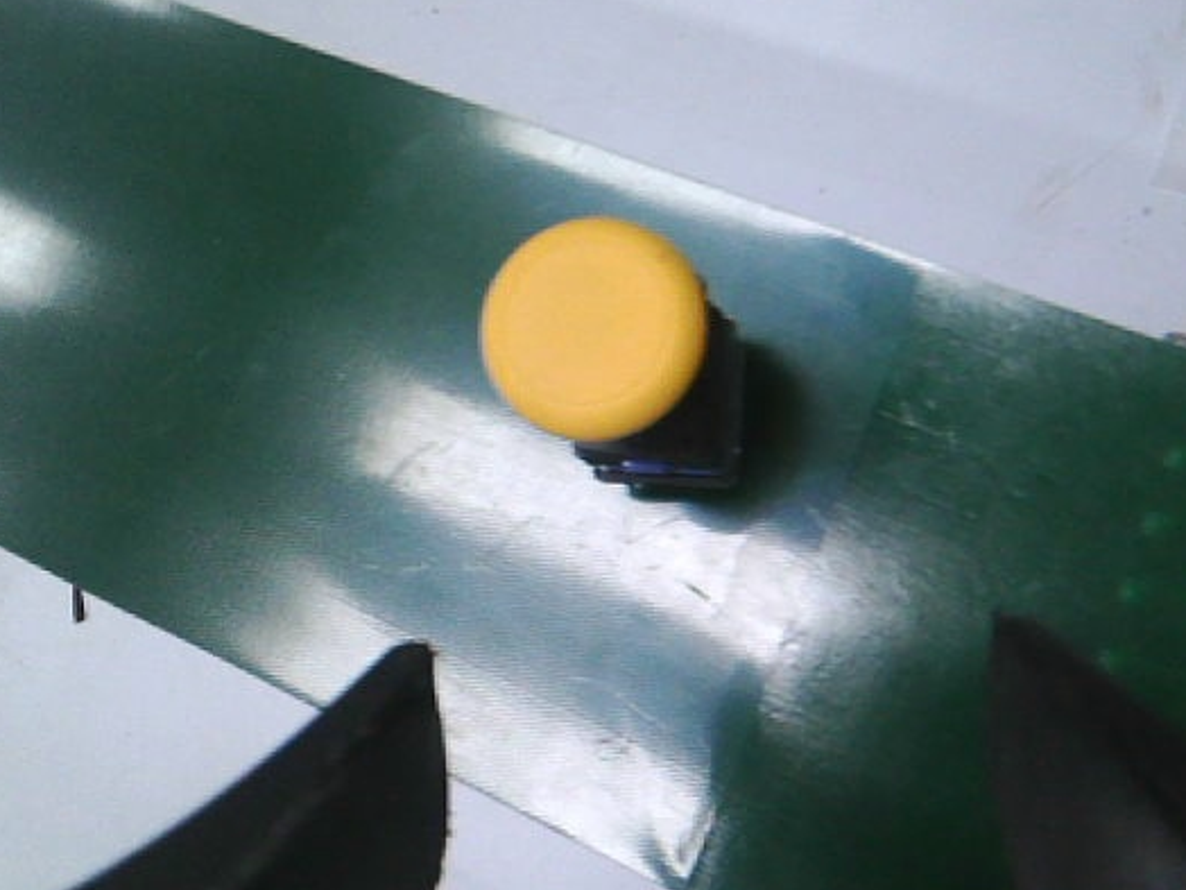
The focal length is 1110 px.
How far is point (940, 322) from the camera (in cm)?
24.7
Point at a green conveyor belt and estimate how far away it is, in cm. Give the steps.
Position in the image: (250, 438)
Opposite edges: (567, 831), (776, 214)
Size in pixels = sqrt((776 - 567)**2 + (831 - 214)**2) = 651 px
Real size ~ 14.5 cm
Depth = focal length * real size / size in pixels = 1110 * 14.5 / 651 = 24.7 cm
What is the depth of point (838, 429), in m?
0.246
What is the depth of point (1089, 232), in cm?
31.6
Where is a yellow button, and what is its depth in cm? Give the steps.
Position in the image: (591, 324)
Opposite edges: (545, 426), (644, 227)
Size in pixels = sqrt((644 - 545)**2 + (426 - 227)**2) = 222 px
Real size ~ 3.4 cm
Depth = focal length * real size / size in pixels = 1110 * 3.4 / 222 = 17.0 cm
